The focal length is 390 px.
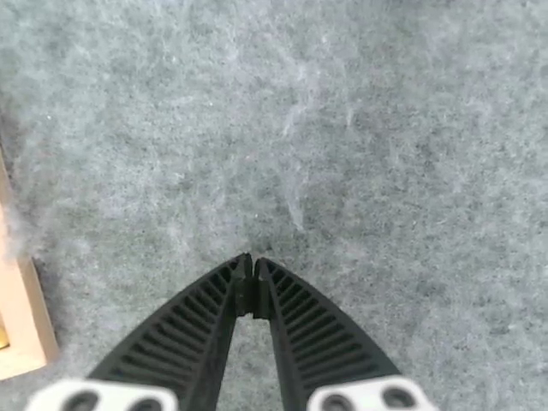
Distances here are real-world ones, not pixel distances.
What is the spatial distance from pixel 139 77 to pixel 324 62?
70mm

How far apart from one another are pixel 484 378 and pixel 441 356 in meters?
0.021

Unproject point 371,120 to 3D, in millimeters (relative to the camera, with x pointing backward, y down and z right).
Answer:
(-153, -32, 40)

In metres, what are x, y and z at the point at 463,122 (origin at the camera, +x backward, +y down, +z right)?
(-0.157, -0.032, 0.077)

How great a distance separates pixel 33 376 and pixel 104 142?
88 mm

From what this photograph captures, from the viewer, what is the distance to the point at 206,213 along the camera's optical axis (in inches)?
5.77

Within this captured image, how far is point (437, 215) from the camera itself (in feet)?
0.510

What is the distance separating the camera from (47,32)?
14.2cm

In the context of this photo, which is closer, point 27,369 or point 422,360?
point 27,369

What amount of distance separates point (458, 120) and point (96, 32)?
0.143 meters

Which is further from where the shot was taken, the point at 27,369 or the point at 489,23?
the point at 489,23

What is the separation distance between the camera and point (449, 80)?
6.16 inches

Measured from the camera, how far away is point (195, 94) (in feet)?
0.482

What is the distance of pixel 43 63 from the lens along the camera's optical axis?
142 mm

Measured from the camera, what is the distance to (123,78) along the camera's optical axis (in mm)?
145

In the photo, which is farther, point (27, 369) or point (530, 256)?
point (530, 256)

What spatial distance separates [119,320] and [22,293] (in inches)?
1.30

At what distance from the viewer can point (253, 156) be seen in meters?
0.148

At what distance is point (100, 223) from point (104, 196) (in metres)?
0.010

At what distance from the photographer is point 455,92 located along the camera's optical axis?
6.16 inches

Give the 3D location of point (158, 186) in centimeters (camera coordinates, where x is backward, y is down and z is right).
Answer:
(-14.6, -0.6, -4.2)
